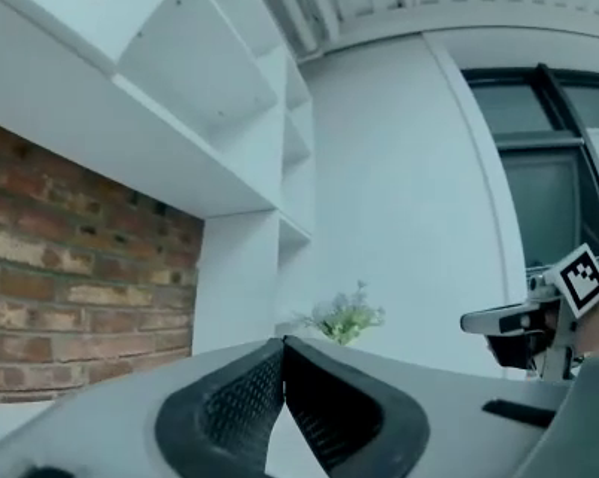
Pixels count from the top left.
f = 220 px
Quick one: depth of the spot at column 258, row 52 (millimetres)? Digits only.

656

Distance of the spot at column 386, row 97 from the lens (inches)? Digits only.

44.0

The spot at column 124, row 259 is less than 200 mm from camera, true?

nope

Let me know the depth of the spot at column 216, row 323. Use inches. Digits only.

19.5

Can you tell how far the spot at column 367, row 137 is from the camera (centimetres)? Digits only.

109.5

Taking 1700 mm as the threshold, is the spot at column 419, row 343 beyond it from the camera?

nope

